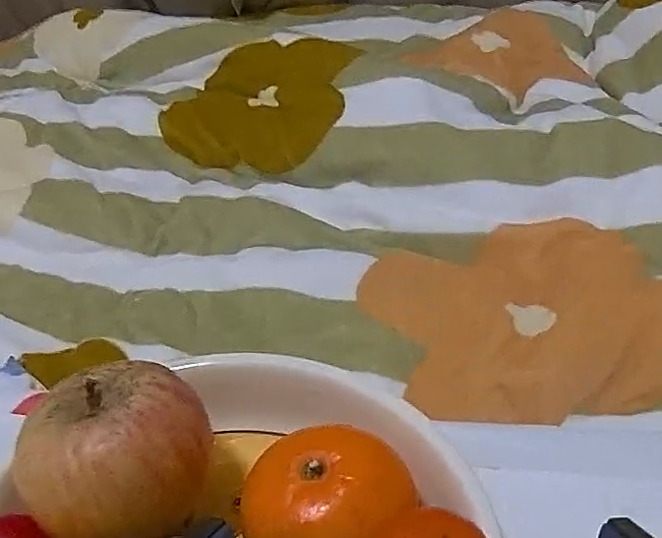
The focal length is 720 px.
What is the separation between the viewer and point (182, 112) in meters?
0.92

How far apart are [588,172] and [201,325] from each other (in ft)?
1.28

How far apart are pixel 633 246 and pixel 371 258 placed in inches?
9.25

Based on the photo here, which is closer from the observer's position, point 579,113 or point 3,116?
point 579,113

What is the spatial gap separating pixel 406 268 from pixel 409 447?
1.310 feet

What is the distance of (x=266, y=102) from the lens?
880mm

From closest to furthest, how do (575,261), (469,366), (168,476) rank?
(168,476) < (469,366) < (575,261)

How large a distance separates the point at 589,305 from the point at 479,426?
0.29 meters

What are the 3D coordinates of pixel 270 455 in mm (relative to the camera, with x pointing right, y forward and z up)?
(-20, 234, -60)

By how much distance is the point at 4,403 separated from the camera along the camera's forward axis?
13.81 inches

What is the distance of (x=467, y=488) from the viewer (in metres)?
0.23

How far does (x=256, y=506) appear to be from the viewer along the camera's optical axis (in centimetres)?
22.7

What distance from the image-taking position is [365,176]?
74.9 centimetres

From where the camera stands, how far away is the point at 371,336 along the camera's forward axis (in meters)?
0.58

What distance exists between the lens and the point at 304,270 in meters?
0.65

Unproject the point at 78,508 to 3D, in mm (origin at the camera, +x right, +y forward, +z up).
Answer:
(-83, 219, -75)

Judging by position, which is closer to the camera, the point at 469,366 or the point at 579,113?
the point at 469,366

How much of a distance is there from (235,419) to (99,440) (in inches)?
3.08

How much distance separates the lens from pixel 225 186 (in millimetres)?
800

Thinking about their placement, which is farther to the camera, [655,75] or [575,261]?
[655,75]

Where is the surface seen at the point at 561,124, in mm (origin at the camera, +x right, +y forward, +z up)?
(232, 720, 153)

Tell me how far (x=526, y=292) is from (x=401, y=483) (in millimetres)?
403

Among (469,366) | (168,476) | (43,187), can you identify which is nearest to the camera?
(168,476)
